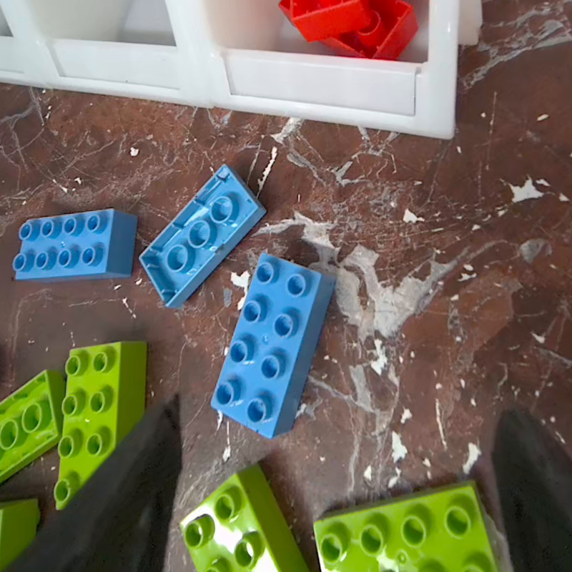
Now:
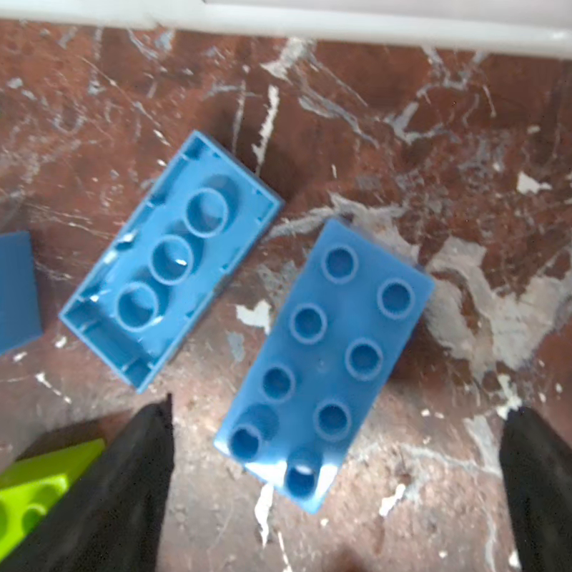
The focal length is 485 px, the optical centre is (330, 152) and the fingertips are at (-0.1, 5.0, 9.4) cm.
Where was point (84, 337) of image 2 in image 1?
[147, 270]
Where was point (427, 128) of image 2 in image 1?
[354, 177]
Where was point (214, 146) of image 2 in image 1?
[233, 175]
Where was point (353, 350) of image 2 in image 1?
[276, 322]
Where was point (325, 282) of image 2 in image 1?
[257, 281]
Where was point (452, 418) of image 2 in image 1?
[342, 364]
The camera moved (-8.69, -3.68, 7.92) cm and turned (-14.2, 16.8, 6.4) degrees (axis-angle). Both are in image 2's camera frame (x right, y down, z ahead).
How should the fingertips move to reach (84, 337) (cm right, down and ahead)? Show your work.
Match in image 1: (147, 270)
Lens distortion: small
Without the rotation = (147, 270) rotated by (14.2, -16.8, -6.4) degrees = (-20, 187)
Shift in y = 187 - 337 = -150 px
Pixels from centre = 187 - 152 = 35 px
Depth = (focal length * move down - pixels from centre * move ahead) / shift = (485 * (-3.68) - 35 * 7.92) / (-150) = (-1784.8 - 277.2) / (-150) = -2062 / (-150) = 13.7 cm
Right of the camera ~ -7.0 cm
Down from the camera ~ 4.9 cm
From the fingertips = (right, down, depth) - fingertips = (-7.0, 4.9, 13.7) - (-0.1, 5.0, 9.4) = (-6.9, -0.1, 4.3) cm
Between the fingers? no
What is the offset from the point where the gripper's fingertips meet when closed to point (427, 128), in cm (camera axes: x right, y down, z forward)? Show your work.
Match in image 1: (354, 177)
Lens distortion: small
Without the rotation = (354, 177) rotated by (14.2, -16.8, -6.4) degrees = (204, 59)
Shift in x = 204 - 427 = -223 px
Pixels from centre = 204 - 330 = -126 px
Depth = (focal length * move right - pixels from centre * move ahead) / shift = (485 * (-8.69) - (-126) * 7.92) / (-223) = (-4214.65 - (-997.92)) / (-223) = -3216.73 / (-223) = 14.4 cm
Right of the camera = (x - centre x) * depth / focal length = (427 - 330) * 14.4 / 485 = 2.9 cm
Down from the camera = (y - centre y) * depth / focal length = (128 - 152) * 14.4 / 485 = -0.7 cm
From the fingertips = (right, down, depth) - fingertips = (2.9, -0.7, 14.4) - (-0.1, 5.0, 9.4) = (3.0, -5.7, 5.0) cm
Between the fingers? no
